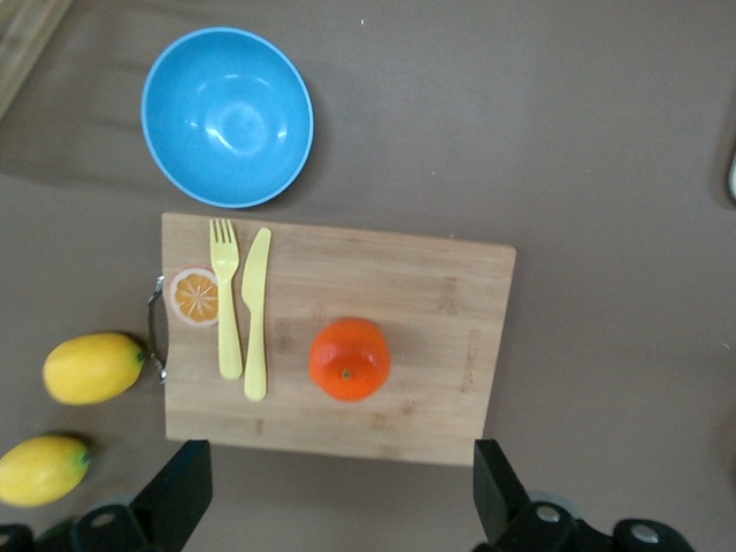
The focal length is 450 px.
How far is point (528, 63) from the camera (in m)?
0.39
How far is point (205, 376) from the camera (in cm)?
44.9
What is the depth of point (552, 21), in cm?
38.1
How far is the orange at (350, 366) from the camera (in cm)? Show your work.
Real size ~ 7.4 cm
Endpoints: (350, 317), (350, 400)
Size in pixels = 400 - 317 = 83 px
Depth = focal length * real size / size in pixels = 450 * 7.4 / 83 = 40.1 cm
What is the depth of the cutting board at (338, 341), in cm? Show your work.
Real size ~ 32.4 cm
Endpoints: (169, 326), (496, 356)
Size in pixels = sqrt((496 - 169)**2 + (356 - 326)**2) = 328 px
Depth = focal length * real size / size in pixels = 450 * 32.4 / 328 = 44.5 cm
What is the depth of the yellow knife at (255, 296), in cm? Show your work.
Real size ~ 16.8 cm
Endpoints: (252, 399), (257, 234)
Size in pixels = sqrt((257 - 252)**2 + (399 - 234)**2) = 165 px
Depth = focal length * real size / size in pixels = 450 * 16.8 / 165 = 45.8 cm
